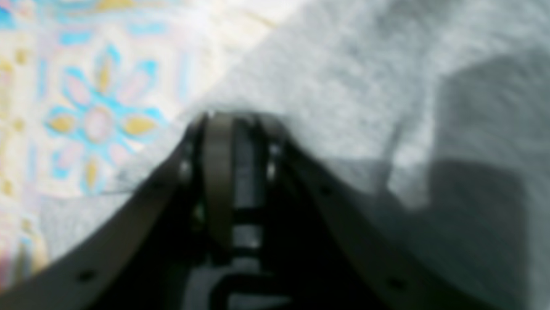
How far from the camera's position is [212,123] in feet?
0.320

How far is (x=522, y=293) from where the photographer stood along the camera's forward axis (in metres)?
0.100

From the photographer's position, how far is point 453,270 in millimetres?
105

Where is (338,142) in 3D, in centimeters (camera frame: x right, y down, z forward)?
(2.0, -0.4, 11.2)

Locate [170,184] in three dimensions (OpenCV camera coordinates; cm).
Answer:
(-2.7, 0.8, 8.3)

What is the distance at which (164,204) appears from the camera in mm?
76

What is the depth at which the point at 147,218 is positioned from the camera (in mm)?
71

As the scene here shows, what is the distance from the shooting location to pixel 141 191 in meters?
0.081

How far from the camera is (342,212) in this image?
3.04 inches

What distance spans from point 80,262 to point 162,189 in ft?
0.088

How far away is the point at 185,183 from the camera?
0.286 feet

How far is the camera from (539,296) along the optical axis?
0.099 metres

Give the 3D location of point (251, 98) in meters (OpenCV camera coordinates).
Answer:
(-0.009, -0.020, 0.121)
